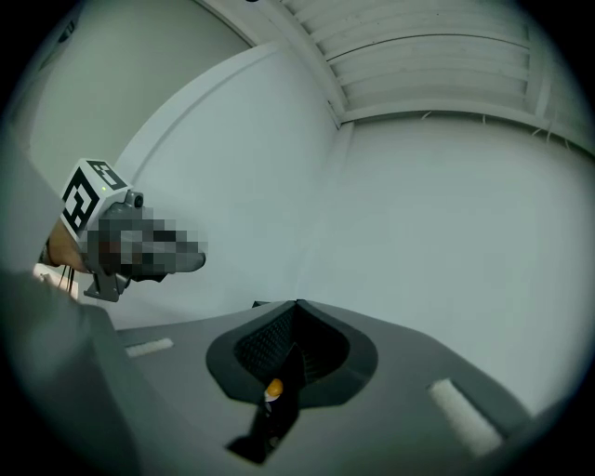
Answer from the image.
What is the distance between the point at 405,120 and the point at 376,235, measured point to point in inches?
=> 42.4 inches
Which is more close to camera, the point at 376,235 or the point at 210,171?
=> the point at 210,171
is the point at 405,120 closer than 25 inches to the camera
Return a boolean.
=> false
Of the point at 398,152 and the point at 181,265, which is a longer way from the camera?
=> the point at 398,152
